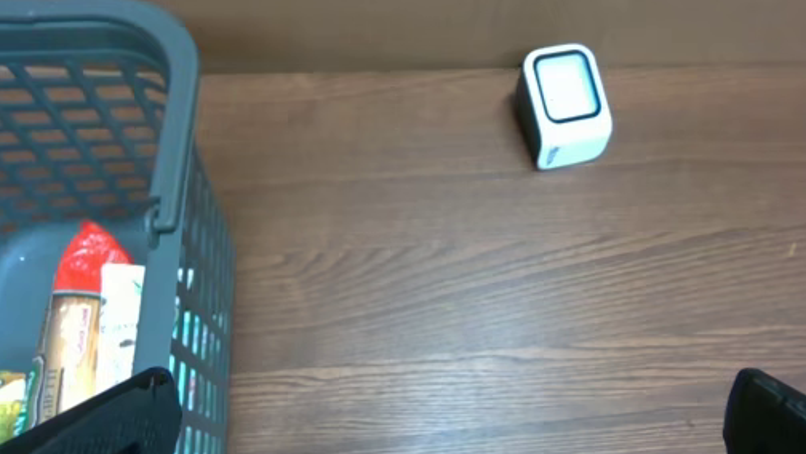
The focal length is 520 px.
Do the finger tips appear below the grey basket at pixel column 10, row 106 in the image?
Yes.
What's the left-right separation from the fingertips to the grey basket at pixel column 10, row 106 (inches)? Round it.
Probably 12 in to the left.
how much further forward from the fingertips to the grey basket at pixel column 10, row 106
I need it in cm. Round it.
Looks like 30 cm.
